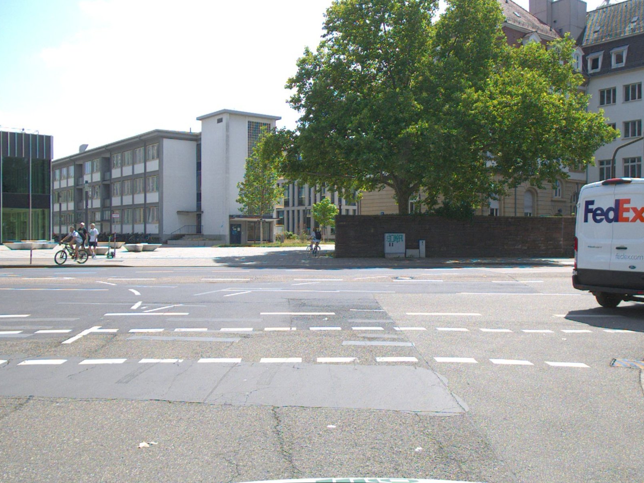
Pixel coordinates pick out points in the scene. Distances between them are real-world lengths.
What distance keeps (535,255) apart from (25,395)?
117 feet

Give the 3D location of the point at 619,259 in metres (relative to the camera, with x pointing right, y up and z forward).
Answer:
(5.61, -0.32, 12.16)

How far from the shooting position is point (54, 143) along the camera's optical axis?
63532 millimetres

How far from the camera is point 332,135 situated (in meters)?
35.7

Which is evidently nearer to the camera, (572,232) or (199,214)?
(572,232)

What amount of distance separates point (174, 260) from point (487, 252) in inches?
705

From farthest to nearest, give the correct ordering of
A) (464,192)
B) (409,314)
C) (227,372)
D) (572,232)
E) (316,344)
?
(464,192)
(572,232)
(409,314)
(316,344)
(227,372)

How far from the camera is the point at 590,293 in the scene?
44.0ft

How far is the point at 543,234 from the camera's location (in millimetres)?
38314

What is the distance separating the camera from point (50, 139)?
6313 cm

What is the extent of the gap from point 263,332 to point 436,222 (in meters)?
28.8

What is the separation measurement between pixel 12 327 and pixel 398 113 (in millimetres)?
26215

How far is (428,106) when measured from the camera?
3513cm

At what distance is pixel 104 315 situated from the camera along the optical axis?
12.1m

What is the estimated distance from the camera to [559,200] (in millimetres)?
57989

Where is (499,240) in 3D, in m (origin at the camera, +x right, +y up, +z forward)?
(10.49, 0.08, 38.16)

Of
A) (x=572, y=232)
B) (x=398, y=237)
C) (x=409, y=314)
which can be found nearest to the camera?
(x=409, y=314)

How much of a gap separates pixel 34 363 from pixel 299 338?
3.46m

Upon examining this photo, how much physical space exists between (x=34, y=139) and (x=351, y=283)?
175 feet

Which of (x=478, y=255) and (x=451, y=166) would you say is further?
(x=478, y=255)

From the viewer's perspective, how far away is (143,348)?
8.59m

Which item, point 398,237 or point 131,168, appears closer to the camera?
point 398,237

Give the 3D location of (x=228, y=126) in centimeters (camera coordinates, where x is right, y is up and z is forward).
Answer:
(-939, 1105, 6557)
